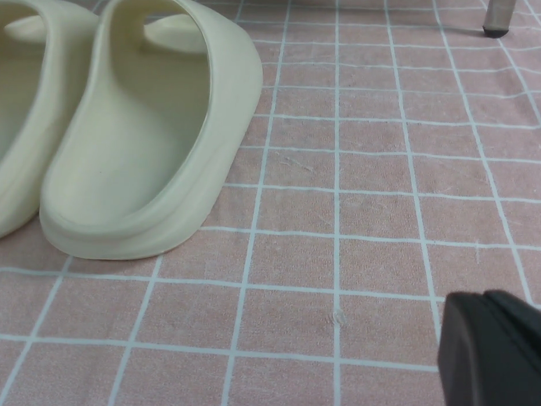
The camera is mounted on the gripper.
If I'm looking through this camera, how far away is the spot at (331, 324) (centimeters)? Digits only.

25.8

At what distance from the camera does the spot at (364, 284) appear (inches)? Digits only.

10.9

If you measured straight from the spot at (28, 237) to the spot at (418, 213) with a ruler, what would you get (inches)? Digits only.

9.0

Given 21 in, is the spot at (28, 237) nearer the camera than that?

Yes.

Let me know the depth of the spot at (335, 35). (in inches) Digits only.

19.4

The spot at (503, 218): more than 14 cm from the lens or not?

Yes.

